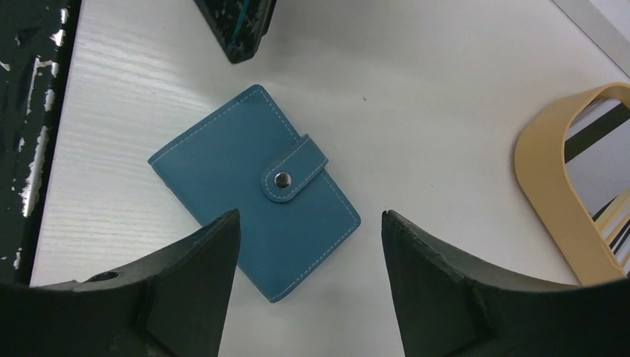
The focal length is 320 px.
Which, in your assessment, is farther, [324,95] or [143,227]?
[324,95]

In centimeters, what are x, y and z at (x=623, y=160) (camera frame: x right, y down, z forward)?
(22.1, -1.4, 22.7)

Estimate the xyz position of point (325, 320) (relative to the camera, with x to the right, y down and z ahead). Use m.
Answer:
(0.008, 0.091, 0.207)

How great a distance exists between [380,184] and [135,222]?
15.2 cm

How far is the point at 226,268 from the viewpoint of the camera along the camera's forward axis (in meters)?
0.123

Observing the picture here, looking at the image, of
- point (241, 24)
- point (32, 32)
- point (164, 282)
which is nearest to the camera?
point (164, 282)

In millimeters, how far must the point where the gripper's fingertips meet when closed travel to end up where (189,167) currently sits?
72

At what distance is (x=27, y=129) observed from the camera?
0.165 meters

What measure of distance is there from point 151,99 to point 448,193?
206 mm

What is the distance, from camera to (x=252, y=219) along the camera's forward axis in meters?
0.178

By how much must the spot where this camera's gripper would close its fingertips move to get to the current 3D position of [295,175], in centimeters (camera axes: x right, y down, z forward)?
(-0.9, -1.9, 3.3)

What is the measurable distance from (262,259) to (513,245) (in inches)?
7.83

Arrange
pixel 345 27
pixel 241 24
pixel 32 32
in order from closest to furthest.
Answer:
pixel 241 24 → pixel 32 32 → pixel 345 27

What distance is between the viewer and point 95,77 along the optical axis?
175 mm

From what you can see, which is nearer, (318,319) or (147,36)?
(147,36)

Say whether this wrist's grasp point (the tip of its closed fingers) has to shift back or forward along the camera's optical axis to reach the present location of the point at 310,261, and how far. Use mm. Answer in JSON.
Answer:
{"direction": "forward", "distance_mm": 36}

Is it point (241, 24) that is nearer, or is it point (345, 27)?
point (241, 24)

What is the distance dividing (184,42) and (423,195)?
185mm

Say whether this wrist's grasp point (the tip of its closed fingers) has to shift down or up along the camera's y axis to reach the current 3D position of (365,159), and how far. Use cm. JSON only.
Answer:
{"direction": "up", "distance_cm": 3.0}

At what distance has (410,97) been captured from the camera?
0.229m

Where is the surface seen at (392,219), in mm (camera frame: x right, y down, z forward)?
(32, 16, 130)

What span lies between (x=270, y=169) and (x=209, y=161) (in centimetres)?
3.3

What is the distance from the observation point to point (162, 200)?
0.599ft

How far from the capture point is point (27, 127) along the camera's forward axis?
165mm

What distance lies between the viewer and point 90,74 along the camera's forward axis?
174 millimetres

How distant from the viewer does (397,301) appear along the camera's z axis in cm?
12.1

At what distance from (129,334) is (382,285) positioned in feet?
0.601
